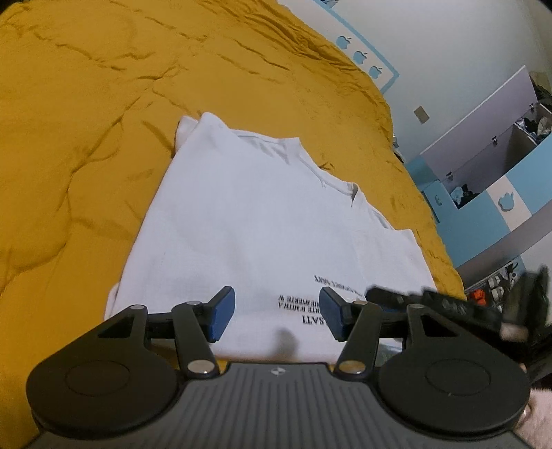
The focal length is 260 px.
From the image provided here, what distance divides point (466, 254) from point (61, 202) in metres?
1.811

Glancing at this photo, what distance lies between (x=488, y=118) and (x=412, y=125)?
2.142 ft

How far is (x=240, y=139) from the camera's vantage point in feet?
0.999

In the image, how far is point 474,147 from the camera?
4.784 ft

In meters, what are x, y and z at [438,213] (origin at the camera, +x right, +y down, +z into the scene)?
(1.135, -0.118, 1.612)

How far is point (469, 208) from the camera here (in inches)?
55.28

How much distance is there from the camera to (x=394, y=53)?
1.355m

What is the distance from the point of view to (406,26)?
1.193 meters

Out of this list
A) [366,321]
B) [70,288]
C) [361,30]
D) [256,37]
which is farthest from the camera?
[361,30]

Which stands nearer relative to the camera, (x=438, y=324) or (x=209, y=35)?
(x=438, y=324)

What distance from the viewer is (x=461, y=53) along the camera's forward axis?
1211mm

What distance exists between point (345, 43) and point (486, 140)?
1260 mm

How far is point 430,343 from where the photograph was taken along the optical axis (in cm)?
6.2

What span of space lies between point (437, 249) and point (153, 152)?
769 mm

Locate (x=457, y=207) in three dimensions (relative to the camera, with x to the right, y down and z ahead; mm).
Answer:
(1309, -165, 1584)

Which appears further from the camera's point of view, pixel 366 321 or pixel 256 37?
pixel 256 37

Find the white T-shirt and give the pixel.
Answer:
(262, 221)

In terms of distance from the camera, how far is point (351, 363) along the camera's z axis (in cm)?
6.1
